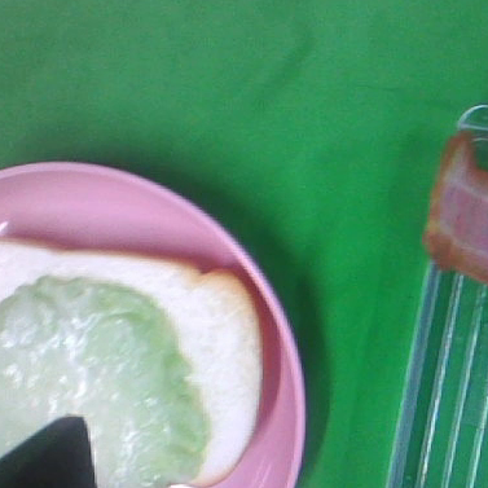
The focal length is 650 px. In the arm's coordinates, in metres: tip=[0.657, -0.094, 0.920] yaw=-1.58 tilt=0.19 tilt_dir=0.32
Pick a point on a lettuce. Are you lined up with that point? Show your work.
Lettuce: at (77, 386)
Spot straight below the gripper: (331, 279)
Error right in the picture ≈ -0.110 m
Error up in the picture ≈ -0.045 m
Picture right, in the arm's axes = (cos(yaw), sin(yaw)) = (cos(-1.58), sin(-1.58)) = (-0.009, -1.000)
Picture up, in the arm's axes = (-sin(yaw), cos(yaw)) = (1.000, -0.009)
Move = error right × picture right + error up × picture up = -0.110 × (-0.009, -1.000) + (-0.045) × (1.000, -0.009) = (-0.044, 0.110) m
Goal = tip + move = (0.657, -0.094) + (-0.044, 0.110) = (0.613, 0.016) m
Length of the move = √((-0.044)² + 0.110²) = 0.118 m
Lined up (within 0.02 m)? 0.118 ≥ 0.02, so no
